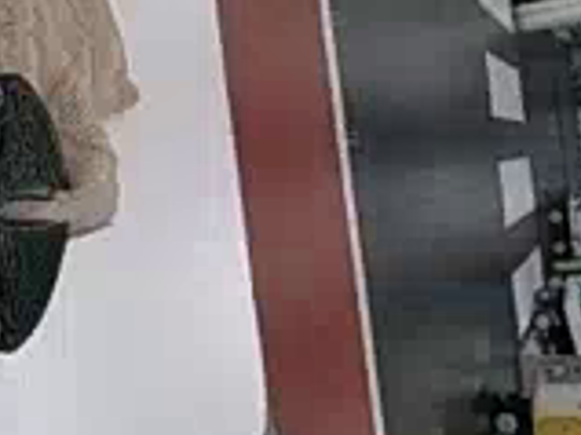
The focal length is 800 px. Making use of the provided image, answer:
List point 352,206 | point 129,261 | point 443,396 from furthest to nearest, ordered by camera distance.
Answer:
1. point 443,396
2. point 352,206
3. point 129,261

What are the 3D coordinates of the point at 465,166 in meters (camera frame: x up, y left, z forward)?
(0.350, -1.206, 5.367)

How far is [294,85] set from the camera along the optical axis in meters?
2.832

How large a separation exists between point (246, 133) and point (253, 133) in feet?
0.130

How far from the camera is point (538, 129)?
9.156 m

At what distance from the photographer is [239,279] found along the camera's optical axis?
1.775 ft

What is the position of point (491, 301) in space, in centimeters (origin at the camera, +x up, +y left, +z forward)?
(-60.7, -145.7, 566.2)

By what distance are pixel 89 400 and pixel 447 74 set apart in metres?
5.047

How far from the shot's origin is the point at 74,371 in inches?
15.36

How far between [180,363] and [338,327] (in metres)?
2.592

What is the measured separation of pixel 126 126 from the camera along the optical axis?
0.448 meters

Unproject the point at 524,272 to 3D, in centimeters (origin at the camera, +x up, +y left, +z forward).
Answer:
(-50.3, -215.3, 717.2)

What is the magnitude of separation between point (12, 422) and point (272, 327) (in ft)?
7.233

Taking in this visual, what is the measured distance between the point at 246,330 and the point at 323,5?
2.838 m

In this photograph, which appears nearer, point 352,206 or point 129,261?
point 129,261

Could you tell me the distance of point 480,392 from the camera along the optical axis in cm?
502.0

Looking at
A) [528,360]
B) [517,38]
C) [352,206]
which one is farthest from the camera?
[517,38]

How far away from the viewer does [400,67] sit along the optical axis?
4166 mm

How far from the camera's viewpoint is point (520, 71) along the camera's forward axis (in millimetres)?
8444

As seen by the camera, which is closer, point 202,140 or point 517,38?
point 202,140

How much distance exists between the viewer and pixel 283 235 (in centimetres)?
263.5

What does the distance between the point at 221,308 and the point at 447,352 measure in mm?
4085

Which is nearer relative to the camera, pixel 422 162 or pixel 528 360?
pixel 422 162
